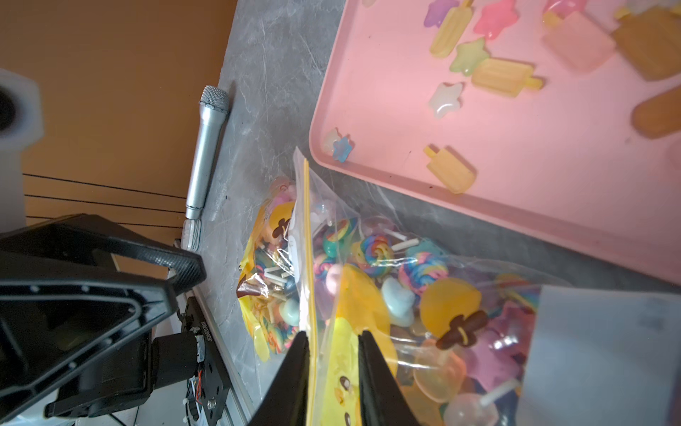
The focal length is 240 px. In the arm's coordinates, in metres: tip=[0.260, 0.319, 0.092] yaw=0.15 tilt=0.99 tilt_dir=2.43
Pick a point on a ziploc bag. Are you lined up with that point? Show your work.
Ziploc bag: at (445, 309)
Where the gripper would land if lowered vertically: (389, 327)
Gap right in the image ≈ 0.028 m
Gap up in the image ≈ 0.011 m
Image right, in the arm's axes = (cos(yaw), sin(yaw)) = (cos(0.15), sin(0.15)) = (0.989, 0.149)
Image up, in the arm's axes = (-sin(yaw), cos(yaw)) = (-0.149, 0.989)
Move = gap right × image right + gap up × image up = 0.028 × (0.989, 0.149) + 0.011 × (-0.149, 0.989) = (0.026, 0.015) m
Target = tip + move = (0.260, 0.319) + (0.026, 0.015) = (0.286, 0.334) m
Distance to move = √(0.026² + 0.015²) = 0.030 m
Lined up (within 0.02 m)? 0.030 ≥ 0.02, so no
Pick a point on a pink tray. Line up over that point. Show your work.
Pink tray: at (575, 182)
Where the gripper would land if lowered vertically: (389, 327)
Gap right in the image ≈ 0.077 m
Gap up in the image ≈ 0.064 m
Image right, in the arm's axes = (cos(yaw), sin(yaw)) = (cos(0.15), sin(0.15)) = (0.989, 0.149)
Image up, in the arm's axes = (-sin(yaw), cos(yaw)) = (-0.149, 0.989)
Move = gap right × image right + gap up × image up = 0.077 × (0.989, 0.149) + 0.064 × (-0.149, 0.989) = (0.067, 0.075) m
Target = tip + move = (0.260, 0.319) + (0.067, 0.075) = (0.327, 0.394) m
Distance to move = √(0.067² + 0.075²) = 0.101 m
Lined up to begin with (within 0.02 m)? 0.101 ≥ 0.02, so no
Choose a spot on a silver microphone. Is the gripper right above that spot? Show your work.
Silver microphone: at (214, 104)
Where the gripper would land if lowered vertically: (389, 327)
Gap right in the image ≈ -0.332 m
Gap up in the image ≈ 0.280 m
Image right, in the arm's axes = (cos(yaw), sin(yaw)) = (cos(0.15), sin(0.15)) = (0.989, 0.149)
Image up, in the arm's axes = (-sin(yaw), cos(yaw)) = (-0.149, 0.989)
Move = gap right × image right + gap up × image up = -0.332 × (0.989, 0.149) + 0.280 × (-0.149, 0.989) = (-0.370, 0.227) m
Target = tip + move = (0.260, 0.319) + (-0.370, 0.227) = (-0.110, 0.546) m
Distance to move = √((-0.370)² + 0.227²) = 0.434 m
Lined up (within 0.02 m)? 0.434 ≥ 0.02, so no
